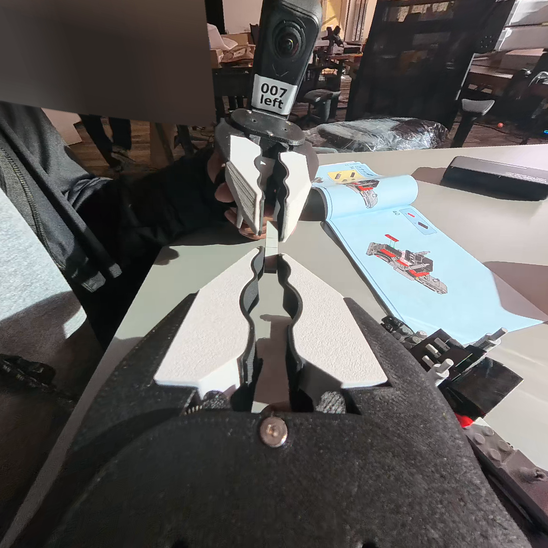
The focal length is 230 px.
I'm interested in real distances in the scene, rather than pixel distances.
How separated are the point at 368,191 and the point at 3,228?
0.366 m

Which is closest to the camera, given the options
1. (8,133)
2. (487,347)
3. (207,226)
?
(487,347)

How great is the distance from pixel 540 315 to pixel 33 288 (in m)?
0.452

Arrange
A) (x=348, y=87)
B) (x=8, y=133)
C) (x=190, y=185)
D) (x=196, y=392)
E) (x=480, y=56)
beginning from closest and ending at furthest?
(x=196, y=392) → (x=8, y=133) → (x=190, y=185) → (x=480, y=56) → (x=348, y=87)

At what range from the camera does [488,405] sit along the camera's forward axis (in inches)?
4.31

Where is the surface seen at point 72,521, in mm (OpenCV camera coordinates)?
(-34, 41, 39)

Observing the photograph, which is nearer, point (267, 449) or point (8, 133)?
point (267, 449)

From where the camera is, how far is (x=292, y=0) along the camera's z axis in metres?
0.158

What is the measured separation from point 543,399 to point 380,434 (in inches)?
7.89

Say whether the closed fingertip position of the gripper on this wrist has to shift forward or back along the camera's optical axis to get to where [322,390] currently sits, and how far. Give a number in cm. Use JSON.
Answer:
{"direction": "back", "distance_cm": 8.5}

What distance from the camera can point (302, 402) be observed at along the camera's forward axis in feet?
0.533

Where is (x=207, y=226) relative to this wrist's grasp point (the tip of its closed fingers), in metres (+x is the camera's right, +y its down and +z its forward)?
(-0.092, -0.052, 0.169)

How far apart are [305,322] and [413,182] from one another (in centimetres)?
31.6

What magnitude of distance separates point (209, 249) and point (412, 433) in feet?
0.873

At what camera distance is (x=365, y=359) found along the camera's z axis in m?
0.072

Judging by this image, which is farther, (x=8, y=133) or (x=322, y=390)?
(x=8, y=133)

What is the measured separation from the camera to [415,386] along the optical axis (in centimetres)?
6.5

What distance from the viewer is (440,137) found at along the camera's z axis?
0.902 metres

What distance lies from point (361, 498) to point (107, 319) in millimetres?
317

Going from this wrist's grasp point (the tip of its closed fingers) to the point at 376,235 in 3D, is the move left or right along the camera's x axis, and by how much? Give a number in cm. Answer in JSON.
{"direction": "right", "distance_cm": 12.9}

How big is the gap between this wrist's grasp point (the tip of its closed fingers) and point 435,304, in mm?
168

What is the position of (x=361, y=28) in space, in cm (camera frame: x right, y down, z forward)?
(177.3, -496.6, 466.0)

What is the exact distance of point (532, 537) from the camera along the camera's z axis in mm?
105

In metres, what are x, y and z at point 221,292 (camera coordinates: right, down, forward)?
(-0.022, 0.008, 0.097)

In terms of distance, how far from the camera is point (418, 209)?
322mm

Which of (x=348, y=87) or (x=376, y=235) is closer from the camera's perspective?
(x=376, y=235)

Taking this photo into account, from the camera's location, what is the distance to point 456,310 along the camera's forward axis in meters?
0.208
